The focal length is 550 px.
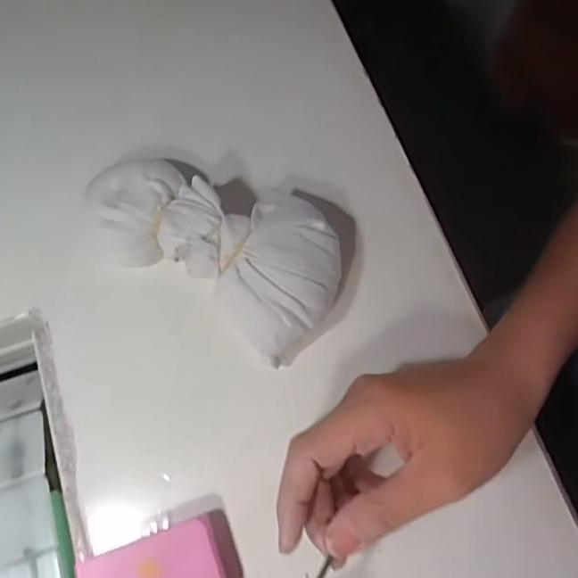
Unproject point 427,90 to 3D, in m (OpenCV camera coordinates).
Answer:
(0.268, -0.383, 1.057)

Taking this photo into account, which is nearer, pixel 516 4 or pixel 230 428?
pixel 230 428

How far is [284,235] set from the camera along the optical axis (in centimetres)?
30.0

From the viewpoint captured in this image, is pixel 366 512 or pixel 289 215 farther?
pixel 289 215

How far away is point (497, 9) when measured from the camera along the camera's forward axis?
907 mm

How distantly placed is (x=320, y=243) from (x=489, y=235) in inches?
38.73

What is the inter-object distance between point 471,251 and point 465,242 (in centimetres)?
2.9

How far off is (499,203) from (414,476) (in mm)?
1031

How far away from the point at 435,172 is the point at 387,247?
84.5 cm

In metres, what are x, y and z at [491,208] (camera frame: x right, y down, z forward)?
(0.432, -0.172, 1.165)

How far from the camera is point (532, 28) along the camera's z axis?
0.961 metres

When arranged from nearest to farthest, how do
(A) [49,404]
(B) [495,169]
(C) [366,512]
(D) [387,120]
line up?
(C) [366,512], (A) [49,404], (D) [387,120], (B) [495,169]

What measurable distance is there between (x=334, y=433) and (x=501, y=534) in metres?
0.127

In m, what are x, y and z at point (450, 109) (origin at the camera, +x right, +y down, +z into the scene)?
(0.315, -0.350, 1.065)

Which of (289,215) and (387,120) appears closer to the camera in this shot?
(289,215)

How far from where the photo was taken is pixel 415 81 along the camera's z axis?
1.046 metres

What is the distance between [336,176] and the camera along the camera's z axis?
0.361 meters

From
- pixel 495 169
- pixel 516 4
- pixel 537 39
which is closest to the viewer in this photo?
pixel 516 4

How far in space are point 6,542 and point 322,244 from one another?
0.232 m

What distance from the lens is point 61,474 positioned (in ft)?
1.013

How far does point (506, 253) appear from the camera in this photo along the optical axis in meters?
1.214

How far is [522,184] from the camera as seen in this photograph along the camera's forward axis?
1.139 meters

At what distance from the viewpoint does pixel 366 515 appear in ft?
0.808
